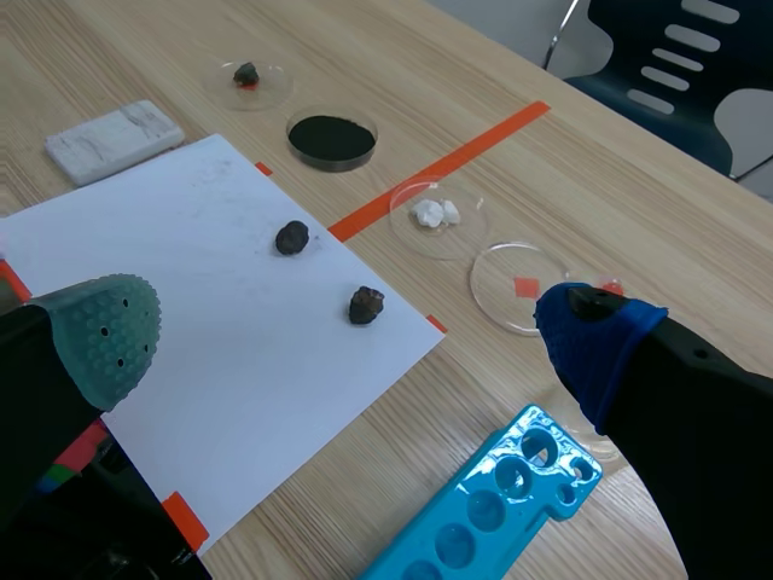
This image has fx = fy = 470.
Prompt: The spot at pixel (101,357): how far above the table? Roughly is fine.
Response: Roughly 218 mm

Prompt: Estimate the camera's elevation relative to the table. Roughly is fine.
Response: Roughly 309 mm

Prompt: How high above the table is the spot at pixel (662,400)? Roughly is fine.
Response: Roughly 239 mm

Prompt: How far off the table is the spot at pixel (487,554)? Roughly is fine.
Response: Roughly 66 mm

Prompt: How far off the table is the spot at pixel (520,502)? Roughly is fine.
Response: Roughly 72 mm

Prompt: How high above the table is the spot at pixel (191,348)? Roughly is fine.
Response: Roughly 0 mm

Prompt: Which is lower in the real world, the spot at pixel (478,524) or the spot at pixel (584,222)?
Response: The spot at pixel (584,222)

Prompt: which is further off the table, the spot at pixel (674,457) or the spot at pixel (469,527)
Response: The spot at pixel (674,457)

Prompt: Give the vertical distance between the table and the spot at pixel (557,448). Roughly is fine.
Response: Roughly 74 mm

